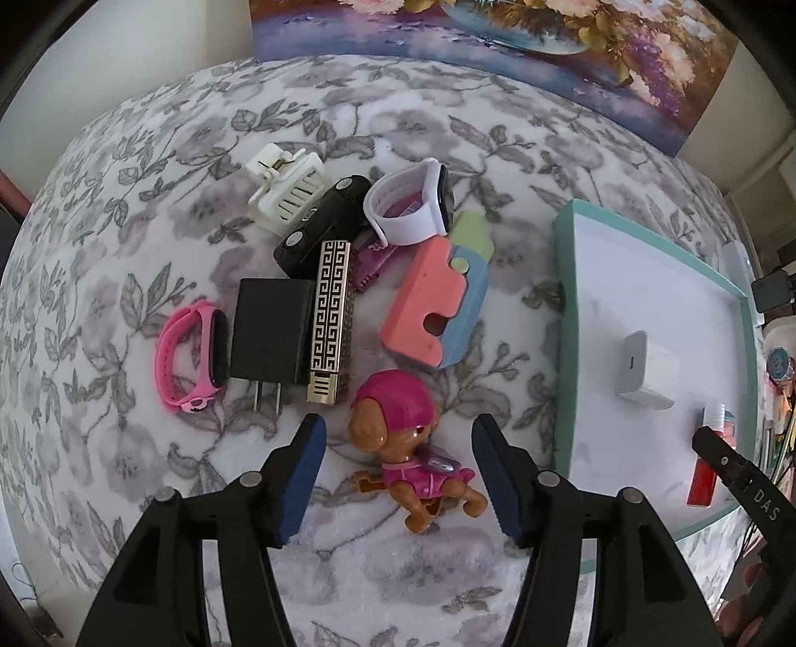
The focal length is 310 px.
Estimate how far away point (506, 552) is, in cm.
14.2
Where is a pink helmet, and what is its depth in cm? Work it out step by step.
Pixel: (404, 400)
Edges: (366, 380), (431, 423)
Span in the image = sqrt((431 - 366)^2 + (423 - 380)^2) = 78 px
True span ≈ 3.5 cm
Depth = focal length * true span / span in the image = 310 * 3.5 / 78 = 13.9 cm
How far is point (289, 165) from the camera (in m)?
0.142
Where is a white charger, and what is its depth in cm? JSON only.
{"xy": [647, 376], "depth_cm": 13.7}
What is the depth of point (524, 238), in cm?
18.5
